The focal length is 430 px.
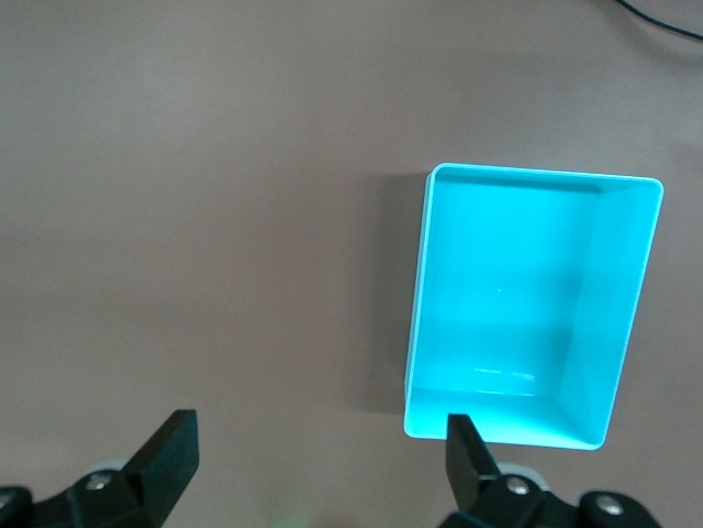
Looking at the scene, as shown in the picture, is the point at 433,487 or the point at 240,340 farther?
the point at 433,487

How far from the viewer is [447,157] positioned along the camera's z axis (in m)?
0.531

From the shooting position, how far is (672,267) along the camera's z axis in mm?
554

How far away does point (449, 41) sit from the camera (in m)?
0.501

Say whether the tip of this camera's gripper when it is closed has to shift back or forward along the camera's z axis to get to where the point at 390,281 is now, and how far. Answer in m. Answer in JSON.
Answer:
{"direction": "forward", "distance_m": 0.405}

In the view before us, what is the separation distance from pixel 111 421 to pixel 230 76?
0.520 m

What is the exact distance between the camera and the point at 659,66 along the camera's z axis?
1.646ft

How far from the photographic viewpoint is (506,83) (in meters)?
0.510

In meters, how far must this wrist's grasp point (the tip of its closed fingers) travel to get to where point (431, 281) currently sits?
0.420

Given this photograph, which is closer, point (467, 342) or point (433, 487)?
point (467, 342)

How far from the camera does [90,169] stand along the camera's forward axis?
0.545 metres

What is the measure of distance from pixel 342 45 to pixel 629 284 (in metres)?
0.432

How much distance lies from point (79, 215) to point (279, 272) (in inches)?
10.82

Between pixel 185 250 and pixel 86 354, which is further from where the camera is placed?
pixel 86 354

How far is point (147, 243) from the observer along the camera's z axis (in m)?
0.565

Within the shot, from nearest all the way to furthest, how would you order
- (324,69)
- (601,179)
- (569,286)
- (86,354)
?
(601,179)
(324,69)
(569,286)
(86,354)

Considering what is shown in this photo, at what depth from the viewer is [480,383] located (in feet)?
1.963

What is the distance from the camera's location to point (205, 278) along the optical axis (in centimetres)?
57.4

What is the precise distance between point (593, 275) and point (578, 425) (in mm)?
194

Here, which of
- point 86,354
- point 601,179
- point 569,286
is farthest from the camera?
point 86,354

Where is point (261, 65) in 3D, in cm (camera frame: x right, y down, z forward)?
(-11.2, -24.3, 51.2)

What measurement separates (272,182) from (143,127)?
17.6cm

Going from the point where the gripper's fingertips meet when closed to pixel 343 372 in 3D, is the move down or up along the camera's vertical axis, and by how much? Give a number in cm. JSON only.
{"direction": "down", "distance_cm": 9.0}

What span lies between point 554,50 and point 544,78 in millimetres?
33

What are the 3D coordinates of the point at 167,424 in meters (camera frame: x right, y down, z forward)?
(-0.060, 0.051, 0.137)

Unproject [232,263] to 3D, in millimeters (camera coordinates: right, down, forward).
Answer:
(-163, -3, 568)

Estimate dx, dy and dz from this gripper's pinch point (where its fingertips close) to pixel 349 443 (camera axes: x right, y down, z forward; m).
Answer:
(0.004, 0.203, 0.461)
